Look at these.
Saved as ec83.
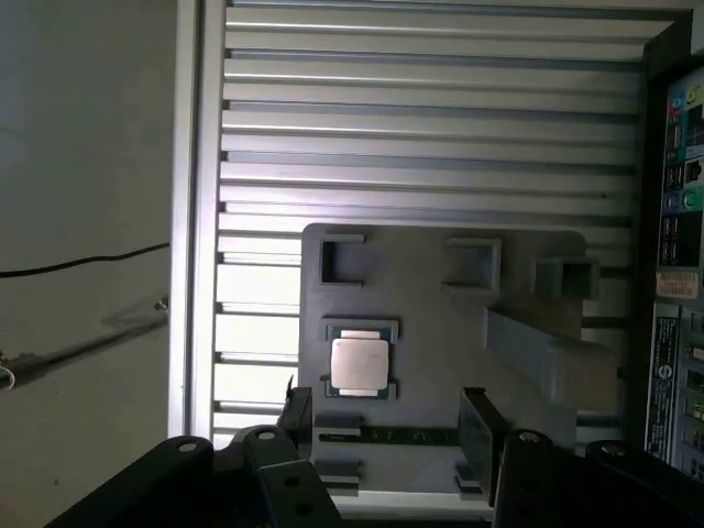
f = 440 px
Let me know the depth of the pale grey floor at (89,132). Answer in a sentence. The camera is 1173 mm from the pale grey floor at (89,132).
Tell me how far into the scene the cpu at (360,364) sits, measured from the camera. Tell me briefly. 322 mm.
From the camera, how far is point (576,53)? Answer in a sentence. It's roughly 331 mm from the lens.
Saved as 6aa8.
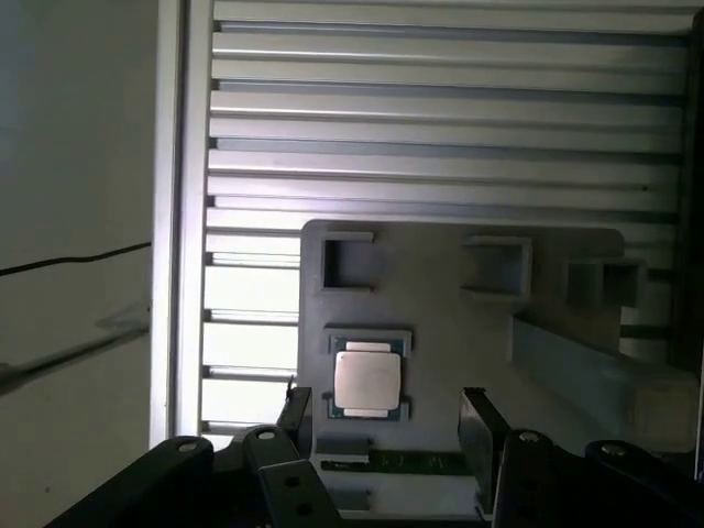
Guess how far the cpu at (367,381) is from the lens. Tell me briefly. 280 mm from the camera.
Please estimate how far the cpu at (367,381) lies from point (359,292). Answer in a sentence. It comes to 65 mm.
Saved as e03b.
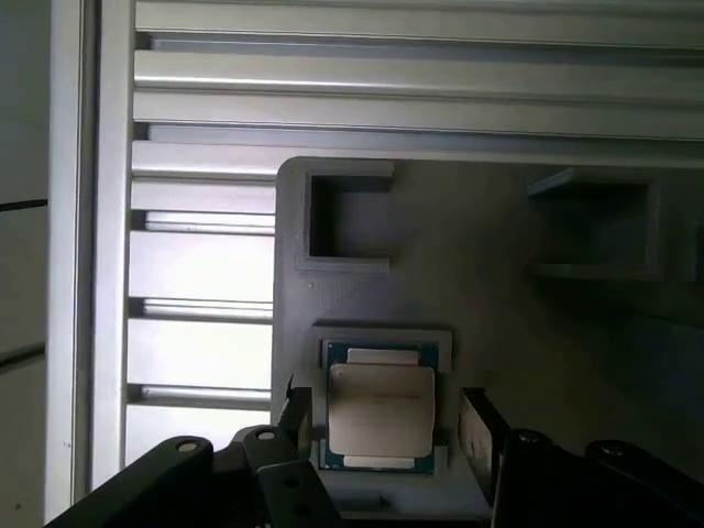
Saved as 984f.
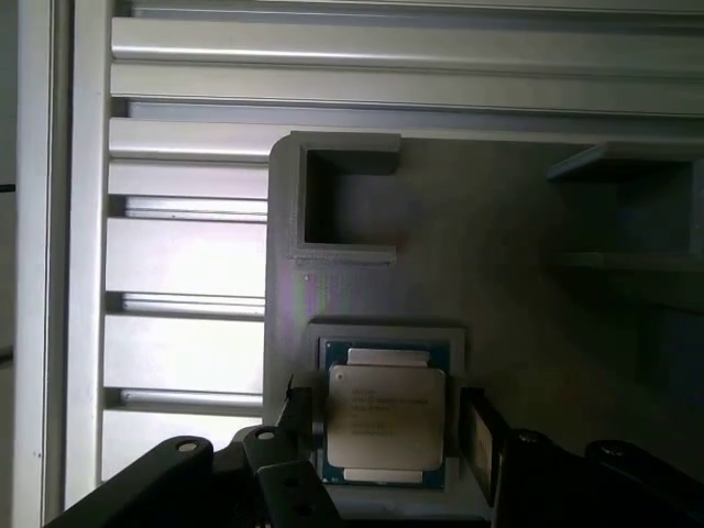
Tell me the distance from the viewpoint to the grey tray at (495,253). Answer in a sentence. The grey tray at (495,253) sits about 167 mm away.
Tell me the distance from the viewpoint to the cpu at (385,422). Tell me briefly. Approximately 155 mm.
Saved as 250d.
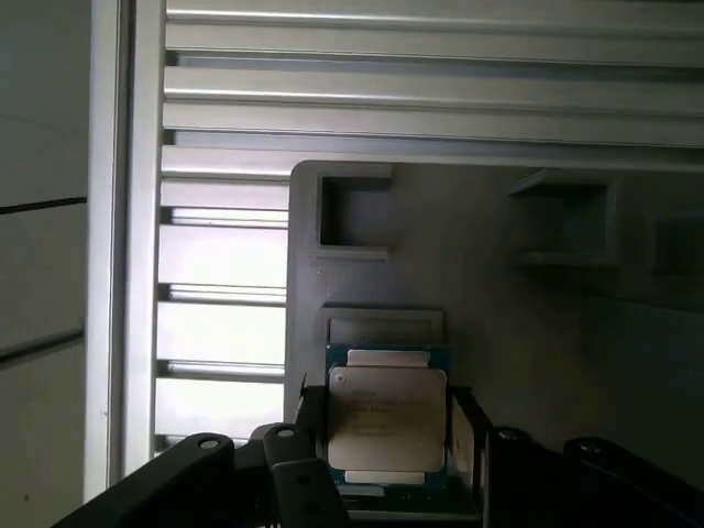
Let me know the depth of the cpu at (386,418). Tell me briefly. About 155 mm from the camera.
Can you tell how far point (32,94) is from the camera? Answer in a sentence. It's about 1049 mm away.
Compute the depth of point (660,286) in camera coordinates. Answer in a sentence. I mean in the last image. It's about 213 mm away.
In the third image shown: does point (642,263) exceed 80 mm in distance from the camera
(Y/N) Y.
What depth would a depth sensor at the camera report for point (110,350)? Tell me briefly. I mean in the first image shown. Maybe 1189 mm.
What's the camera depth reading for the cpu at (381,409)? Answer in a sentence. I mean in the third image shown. It's about 174 mm away.
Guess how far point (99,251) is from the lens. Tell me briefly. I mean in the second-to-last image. Estimated at 177 mm.
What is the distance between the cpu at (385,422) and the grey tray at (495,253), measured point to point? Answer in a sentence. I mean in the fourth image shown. I'd say 76 mm.
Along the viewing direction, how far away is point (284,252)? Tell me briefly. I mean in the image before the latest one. Approximately 168 mm.
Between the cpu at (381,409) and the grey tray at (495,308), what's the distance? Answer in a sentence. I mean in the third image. My estimate is 65 mm.
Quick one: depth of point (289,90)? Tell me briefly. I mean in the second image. Somewhere near 297 mm.
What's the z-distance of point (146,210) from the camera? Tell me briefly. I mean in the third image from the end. Roughly 196 mm from the viewpoint.
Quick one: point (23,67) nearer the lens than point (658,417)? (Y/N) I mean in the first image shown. N.
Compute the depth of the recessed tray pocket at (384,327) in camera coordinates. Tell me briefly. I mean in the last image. 204 mm or so.
